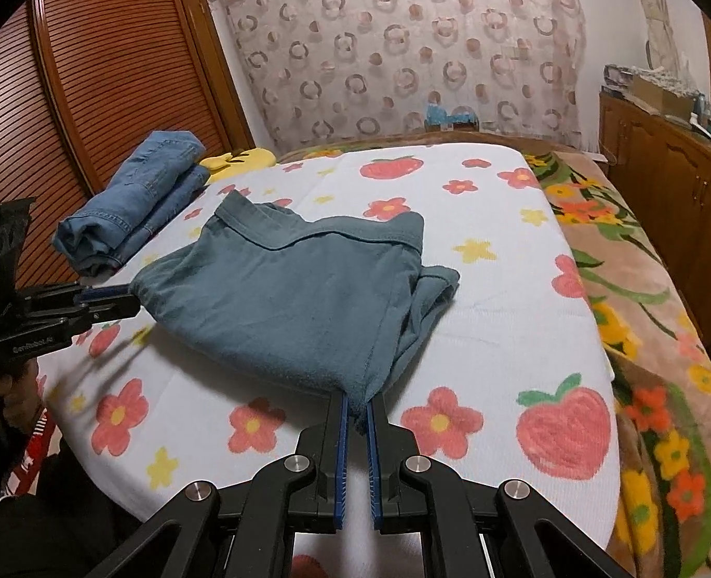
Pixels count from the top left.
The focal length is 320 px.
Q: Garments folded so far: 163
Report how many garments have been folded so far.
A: So far, 163 garments have been folded.
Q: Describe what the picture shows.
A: Robot grippers are working at a table with a white floral and strawberry cloth, where a grayish-teal garment lies in the middle and folded blue denim sits near the left edge.
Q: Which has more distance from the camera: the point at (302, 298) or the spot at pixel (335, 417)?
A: The point at (302, 298) is farther.
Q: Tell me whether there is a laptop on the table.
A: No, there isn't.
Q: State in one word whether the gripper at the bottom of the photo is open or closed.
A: Open
